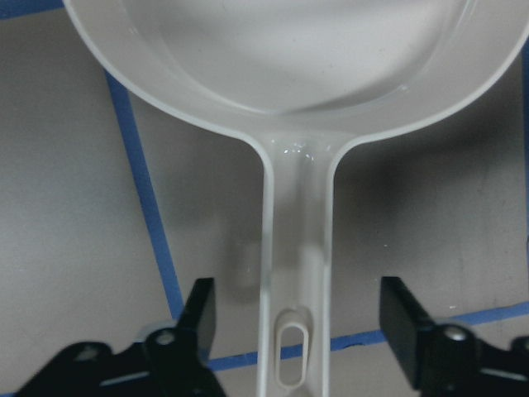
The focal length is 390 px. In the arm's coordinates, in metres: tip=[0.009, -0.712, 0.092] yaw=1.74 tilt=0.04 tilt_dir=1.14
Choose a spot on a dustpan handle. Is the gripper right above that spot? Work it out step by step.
Dustpan handle: pixel (298, 249)
Where the gripper would land: (296, 276)
Gap right in the image: about 0.002 m
Gap up in the image: about 0.012 m
Image right, in the arm's axes = (cos(yaw), sin(yaw)) = (cos(1.74), sin(1.74)) = (-0.168, 0.986)
Image up, in the arm's axes = (-sin(yaw), cos(yaw)) = (-0.986, -0.168)
Move = gap right * image right + gap up * image up = 0.002 * (-0.168, 0.986) + 0.012 * (-0.986, -0.168) = (-0.012, 0.000) m
Target = tip + move = (0.009, -0.712) + (-0.012, 0.000) = (-0.003, -0.712) m
Length of the move = sqrt((-0.012)^2 + 0.000^2) = 0.012 m
Lined up (within 0.02 m)? 0.012 < 0.02, so yes
